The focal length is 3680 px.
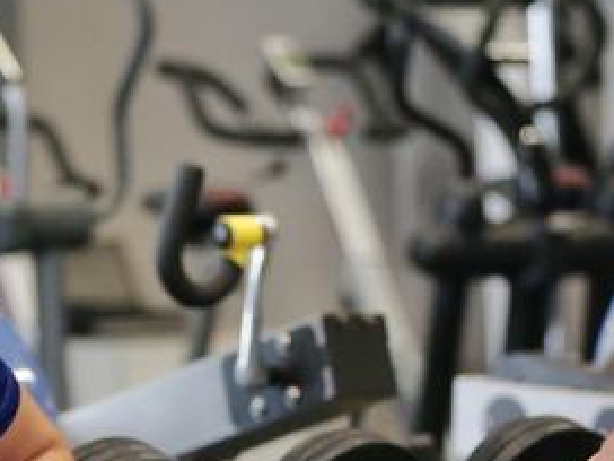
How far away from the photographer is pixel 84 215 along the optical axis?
10.2m

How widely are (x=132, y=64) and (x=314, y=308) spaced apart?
17.7 feet

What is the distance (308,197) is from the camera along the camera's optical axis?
15344mm

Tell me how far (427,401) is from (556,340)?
1556 mm

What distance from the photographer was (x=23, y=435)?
393cm

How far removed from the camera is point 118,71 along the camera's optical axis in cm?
1488

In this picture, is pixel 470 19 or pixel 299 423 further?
pixel 470 19

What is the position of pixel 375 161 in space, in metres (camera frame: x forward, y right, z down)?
(15.62, 0.29, -0.29)

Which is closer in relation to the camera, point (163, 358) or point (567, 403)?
point (567, 403)

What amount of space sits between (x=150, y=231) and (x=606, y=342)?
8205 mm

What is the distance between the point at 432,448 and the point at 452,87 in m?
9.12

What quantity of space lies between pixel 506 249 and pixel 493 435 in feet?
16.5

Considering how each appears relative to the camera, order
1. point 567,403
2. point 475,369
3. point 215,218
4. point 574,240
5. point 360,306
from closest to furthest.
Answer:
point 215,218, point 567,403, point 574,240, point 360,306, point 475,369

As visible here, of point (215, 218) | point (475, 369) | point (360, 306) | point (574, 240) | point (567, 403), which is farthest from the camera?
point (475, 369)

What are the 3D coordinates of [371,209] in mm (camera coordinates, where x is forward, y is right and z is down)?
(15571, 272, -91)

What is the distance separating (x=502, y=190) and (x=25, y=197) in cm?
134

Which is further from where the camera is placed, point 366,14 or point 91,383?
point 366,14

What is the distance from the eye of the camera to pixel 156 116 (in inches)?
590

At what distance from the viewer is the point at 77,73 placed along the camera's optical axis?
14794mm

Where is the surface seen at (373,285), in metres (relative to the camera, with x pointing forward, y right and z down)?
(11.84, 0.21, 0.18)

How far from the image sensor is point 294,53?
544 inches

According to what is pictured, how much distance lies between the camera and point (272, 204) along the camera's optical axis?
1526 cm

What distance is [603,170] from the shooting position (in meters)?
10.8
